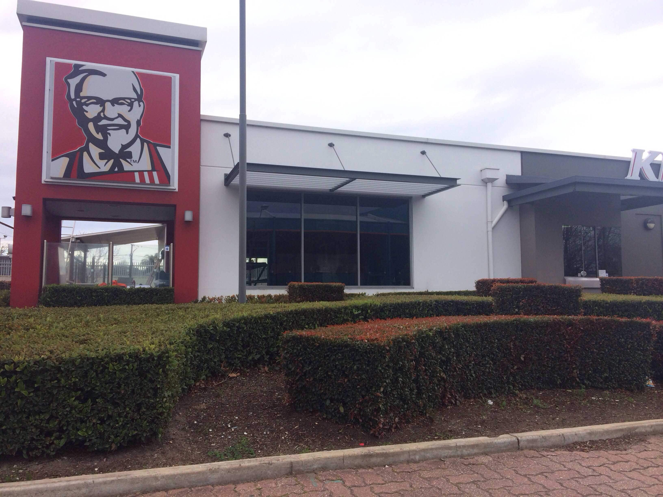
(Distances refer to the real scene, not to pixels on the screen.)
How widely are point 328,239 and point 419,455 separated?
1145 cm

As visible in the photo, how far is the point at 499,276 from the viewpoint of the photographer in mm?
16734

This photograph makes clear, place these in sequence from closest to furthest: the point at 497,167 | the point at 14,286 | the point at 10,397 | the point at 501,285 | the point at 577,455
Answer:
the point at 10,397, the point at 577,455, the point at 501,285, the point at 14,286, the point at 497,167

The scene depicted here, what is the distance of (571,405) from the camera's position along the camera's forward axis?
580cm

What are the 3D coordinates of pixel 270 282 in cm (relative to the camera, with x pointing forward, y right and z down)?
(1469, -189, 103)

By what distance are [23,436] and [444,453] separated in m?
3.50

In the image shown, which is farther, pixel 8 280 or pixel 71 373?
pixel 8 280

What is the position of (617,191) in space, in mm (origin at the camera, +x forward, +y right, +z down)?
(15195, 9097, -1810)

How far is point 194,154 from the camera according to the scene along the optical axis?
13.5m

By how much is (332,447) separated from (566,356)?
3.80 m

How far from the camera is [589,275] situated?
17.7 m

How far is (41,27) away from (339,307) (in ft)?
36.9

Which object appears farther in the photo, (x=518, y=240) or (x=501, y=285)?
(x=518, y=240)

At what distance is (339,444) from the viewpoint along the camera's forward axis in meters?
4.32

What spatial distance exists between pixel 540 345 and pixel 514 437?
2.08 metres

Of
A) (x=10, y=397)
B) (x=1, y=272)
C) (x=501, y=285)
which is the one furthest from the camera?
(x=1, y=272)

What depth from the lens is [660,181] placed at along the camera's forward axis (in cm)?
1611

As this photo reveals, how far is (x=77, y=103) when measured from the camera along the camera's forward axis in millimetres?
12492

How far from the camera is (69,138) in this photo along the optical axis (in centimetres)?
1235

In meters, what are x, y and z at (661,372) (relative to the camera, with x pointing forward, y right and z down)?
(7.04, 4.86, 1.82)

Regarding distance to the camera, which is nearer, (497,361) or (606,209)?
(497,361)

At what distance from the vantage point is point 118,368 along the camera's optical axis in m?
3.93

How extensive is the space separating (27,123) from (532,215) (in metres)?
15.4
